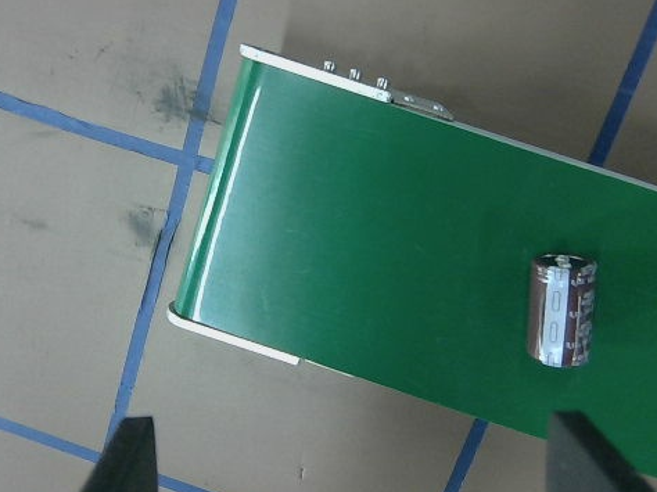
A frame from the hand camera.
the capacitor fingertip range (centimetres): 20.1
